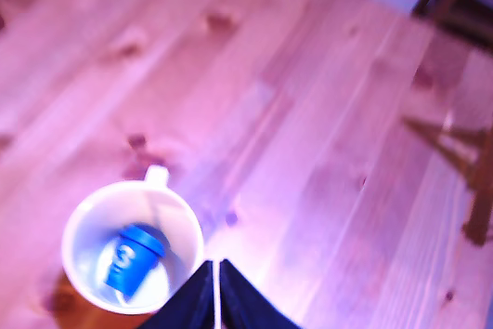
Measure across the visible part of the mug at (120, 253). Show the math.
Physical size ≈ 8.2 cm
Opposite edges: (73, 284), (191, 209)
Size in pixels = √((191 − 73)² + (284 − 209)²) = 140 px
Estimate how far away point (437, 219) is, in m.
0.384
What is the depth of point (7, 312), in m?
0.302
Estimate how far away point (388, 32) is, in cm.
49.1
